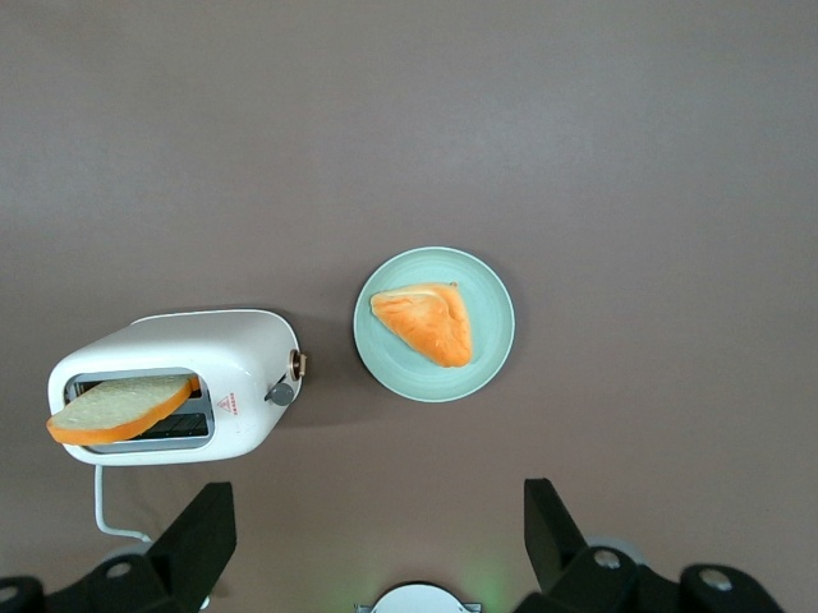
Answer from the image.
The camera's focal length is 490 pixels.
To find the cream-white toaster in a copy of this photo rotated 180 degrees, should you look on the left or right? Right.
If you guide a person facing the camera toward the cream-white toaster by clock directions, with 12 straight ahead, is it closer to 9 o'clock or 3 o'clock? 3 o'clock.
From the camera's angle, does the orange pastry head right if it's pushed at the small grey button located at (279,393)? No.
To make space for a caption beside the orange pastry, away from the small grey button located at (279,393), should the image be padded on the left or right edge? Right.
